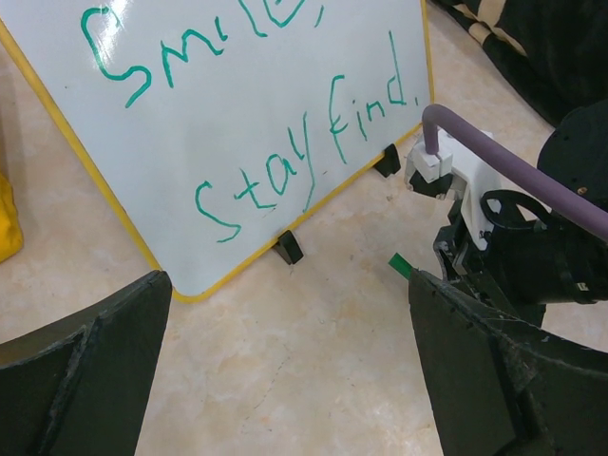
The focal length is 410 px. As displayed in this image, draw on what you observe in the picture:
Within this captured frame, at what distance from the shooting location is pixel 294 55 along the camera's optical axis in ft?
1.056

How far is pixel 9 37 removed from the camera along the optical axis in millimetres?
202

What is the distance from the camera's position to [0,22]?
0.198 metres

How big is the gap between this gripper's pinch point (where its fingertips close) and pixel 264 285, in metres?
0.224

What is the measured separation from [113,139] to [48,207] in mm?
168

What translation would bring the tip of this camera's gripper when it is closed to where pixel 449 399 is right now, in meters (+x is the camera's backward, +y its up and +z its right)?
(0.037, -0.027, 0.045)

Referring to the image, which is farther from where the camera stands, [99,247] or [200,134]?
[99,247]

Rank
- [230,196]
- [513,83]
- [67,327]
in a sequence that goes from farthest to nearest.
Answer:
[513,83], [230,196], [67,327]

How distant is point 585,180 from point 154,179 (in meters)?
0.243

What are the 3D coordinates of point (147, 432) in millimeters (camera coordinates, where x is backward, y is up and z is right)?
(-296, -151, -115)

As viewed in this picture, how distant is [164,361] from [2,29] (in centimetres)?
24.4

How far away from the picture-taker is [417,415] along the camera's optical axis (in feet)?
1.110

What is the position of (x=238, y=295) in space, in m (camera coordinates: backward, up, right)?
(-0.359, -0.060, -0.058)

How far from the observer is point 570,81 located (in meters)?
0.519

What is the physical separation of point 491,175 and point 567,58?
0.362 metres

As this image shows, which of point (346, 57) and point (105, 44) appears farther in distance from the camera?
point (346, 57)

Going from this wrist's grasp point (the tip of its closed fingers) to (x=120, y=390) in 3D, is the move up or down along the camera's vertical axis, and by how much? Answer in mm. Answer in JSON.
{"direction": "down", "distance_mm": 23}

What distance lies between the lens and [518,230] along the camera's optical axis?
0.270 metres

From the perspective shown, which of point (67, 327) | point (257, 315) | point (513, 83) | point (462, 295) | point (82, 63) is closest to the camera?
point (67, 327)

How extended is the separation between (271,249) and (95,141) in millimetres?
187

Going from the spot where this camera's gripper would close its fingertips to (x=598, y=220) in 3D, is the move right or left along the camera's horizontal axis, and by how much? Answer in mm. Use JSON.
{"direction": "right", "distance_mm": 113}

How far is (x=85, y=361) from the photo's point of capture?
8.6 centimetres

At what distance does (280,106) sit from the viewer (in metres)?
0.327

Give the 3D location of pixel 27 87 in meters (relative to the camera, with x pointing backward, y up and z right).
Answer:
(-0.424, 0.150, -0.297)

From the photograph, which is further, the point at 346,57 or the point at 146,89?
the point at 346,57

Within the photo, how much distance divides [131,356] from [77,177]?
335mm

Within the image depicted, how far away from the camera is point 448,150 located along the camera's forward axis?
24.2 centimetres
